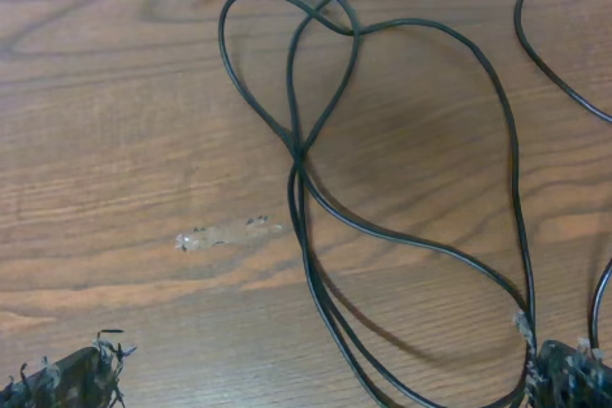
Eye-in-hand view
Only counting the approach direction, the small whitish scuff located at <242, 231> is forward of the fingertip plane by 22.2 centimeters.
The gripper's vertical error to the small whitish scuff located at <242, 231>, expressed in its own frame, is 6.3 centimeters down.
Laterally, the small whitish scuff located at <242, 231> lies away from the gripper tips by 5.5 centimeters left.
